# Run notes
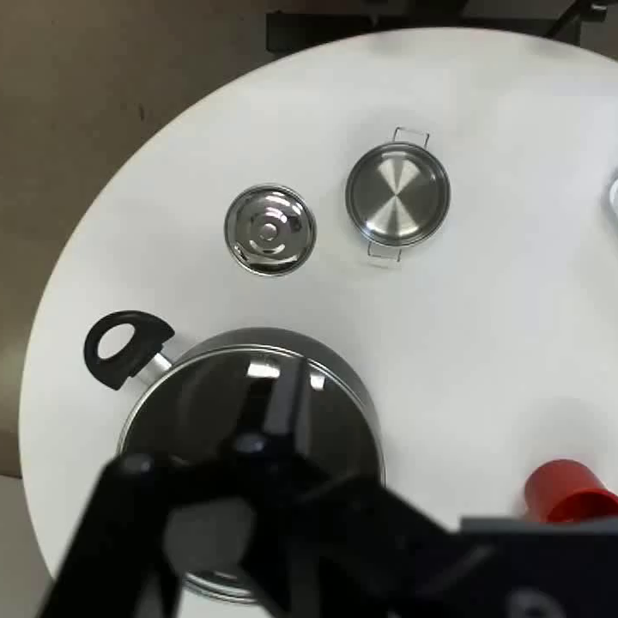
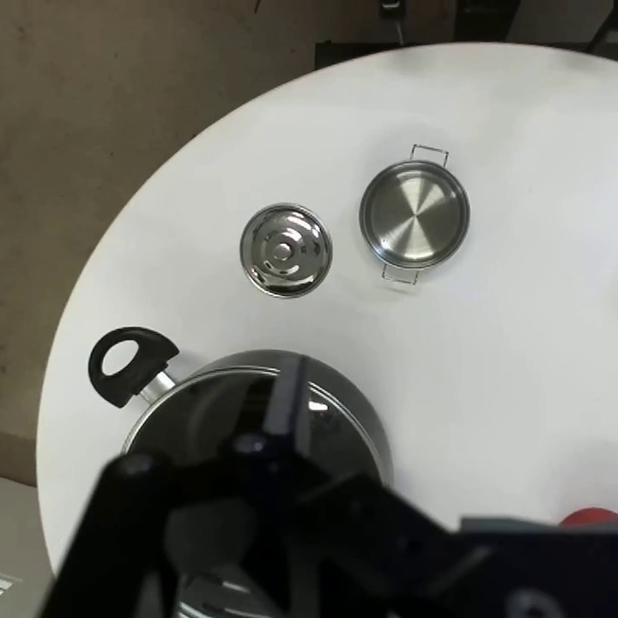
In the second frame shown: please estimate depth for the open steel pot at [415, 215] approx. 60.2 centimeters
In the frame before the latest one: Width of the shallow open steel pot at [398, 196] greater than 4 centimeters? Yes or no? yes
